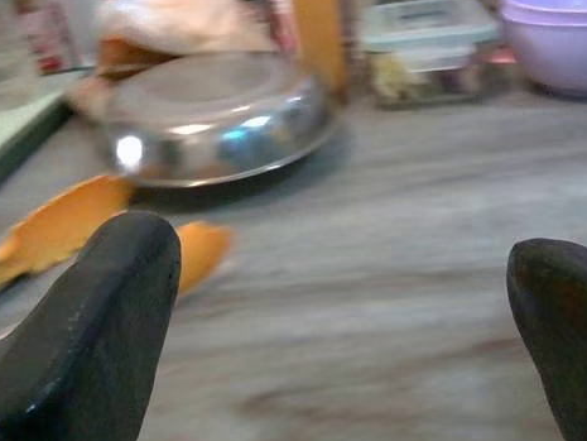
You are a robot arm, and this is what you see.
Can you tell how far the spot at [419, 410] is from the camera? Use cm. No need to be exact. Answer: 17 centimetres
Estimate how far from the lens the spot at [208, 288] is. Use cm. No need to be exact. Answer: 24 centimetres
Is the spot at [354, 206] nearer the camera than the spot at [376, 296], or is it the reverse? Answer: The spot at [376, 296]
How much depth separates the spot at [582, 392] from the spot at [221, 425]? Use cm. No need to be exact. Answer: 10 centimetres
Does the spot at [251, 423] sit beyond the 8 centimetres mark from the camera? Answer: Yes
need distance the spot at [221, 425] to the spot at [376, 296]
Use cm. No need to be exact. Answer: 8 centimetres
